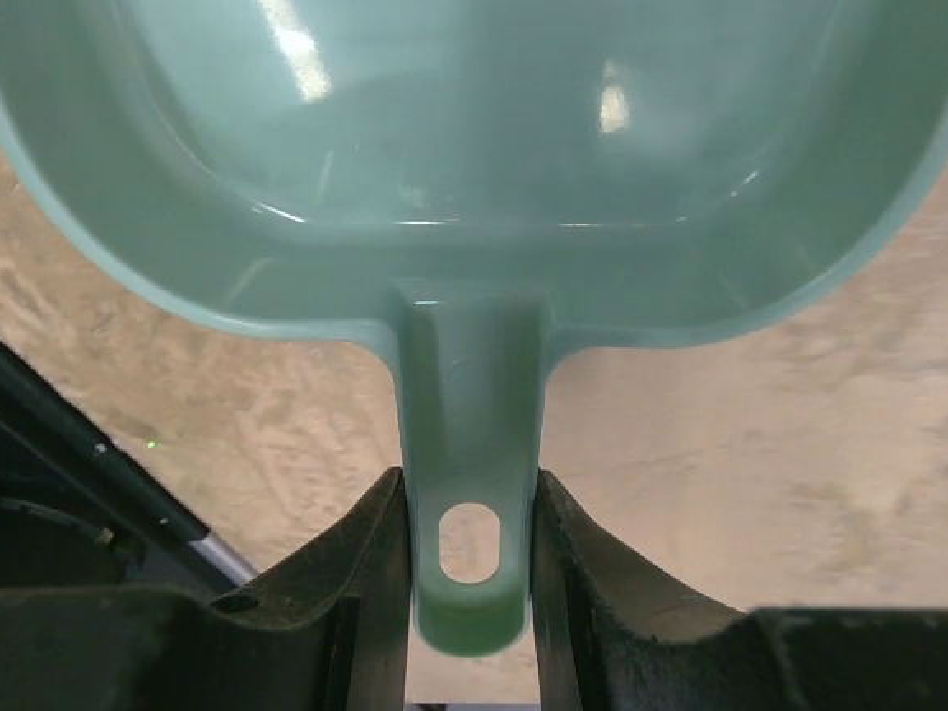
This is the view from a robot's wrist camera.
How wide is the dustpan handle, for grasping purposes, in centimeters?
2.6

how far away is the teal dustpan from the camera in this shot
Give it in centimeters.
12.7

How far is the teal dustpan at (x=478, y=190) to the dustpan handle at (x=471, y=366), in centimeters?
3.6

